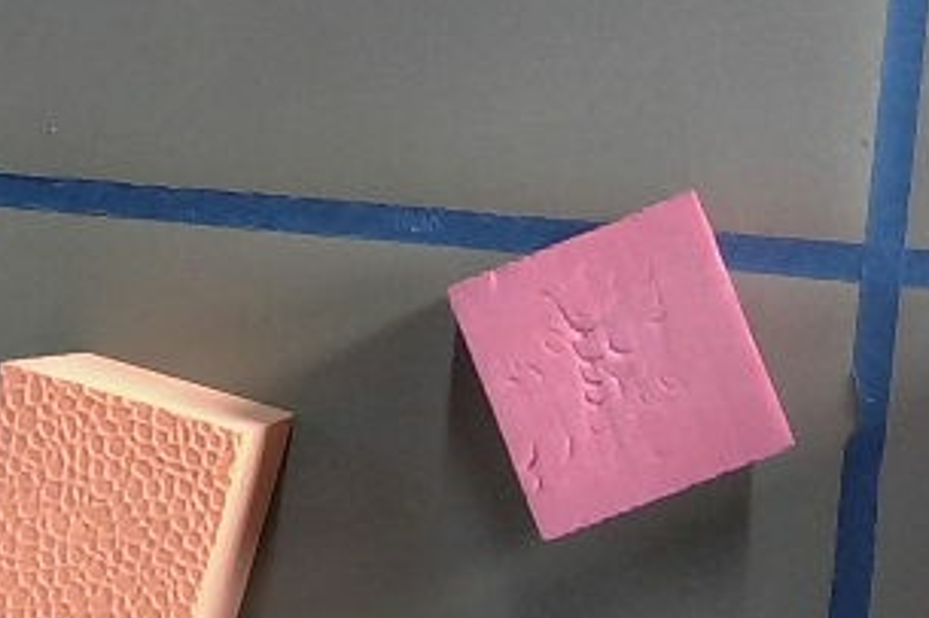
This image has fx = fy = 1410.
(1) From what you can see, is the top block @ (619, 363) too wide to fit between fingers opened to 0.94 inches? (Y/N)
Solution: Y.
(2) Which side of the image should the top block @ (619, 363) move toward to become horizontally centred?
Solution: Left.
